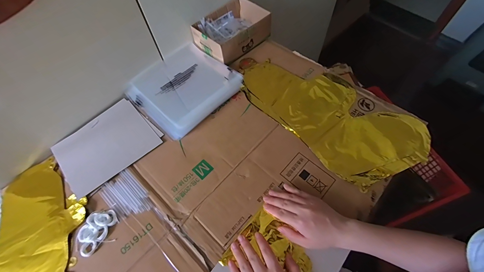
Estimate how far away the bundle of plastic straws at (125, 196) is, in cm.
45.7
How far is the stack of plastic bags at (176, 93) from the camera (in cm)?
58.4
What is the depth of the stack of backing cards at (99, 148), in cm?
51.7
